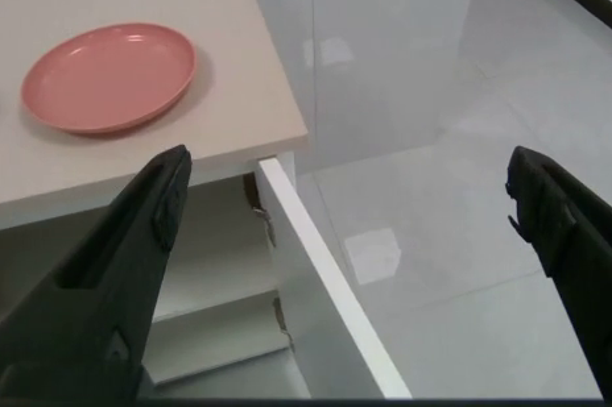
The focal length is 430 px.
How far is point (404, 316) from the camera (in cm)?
106.7
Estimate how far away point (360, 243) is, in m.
1.186
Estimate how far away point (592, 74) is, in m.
1.567
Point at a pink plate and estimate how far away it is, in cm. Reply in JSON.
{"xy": [112, 77], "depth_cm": 45.3}
